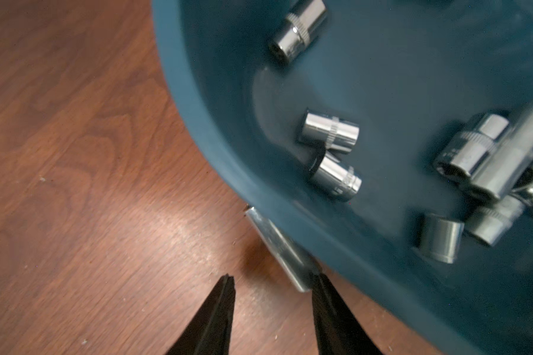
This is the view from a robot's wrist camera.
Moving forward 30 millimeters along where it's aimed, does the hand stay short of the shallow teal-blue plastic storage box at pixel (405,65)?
yes

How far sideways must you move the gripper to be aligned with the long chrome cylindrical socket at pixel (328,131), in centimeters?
right: 2.3 centimeters

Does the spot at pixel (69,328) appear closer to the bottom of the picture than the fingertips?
yes

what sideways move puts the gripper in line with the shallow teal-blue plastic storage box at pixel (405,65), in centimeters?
right: 6.6 centimeters

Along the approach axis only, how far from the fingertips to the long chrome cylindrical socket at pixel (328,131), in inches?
1.1 inches

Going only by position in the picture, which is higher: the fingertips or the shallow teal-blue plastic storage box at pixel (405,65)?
the shallow teal-blue plastic storage box at pixel (405,65)

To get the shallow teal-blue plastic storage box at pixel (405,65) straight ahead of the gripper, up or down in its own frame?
up

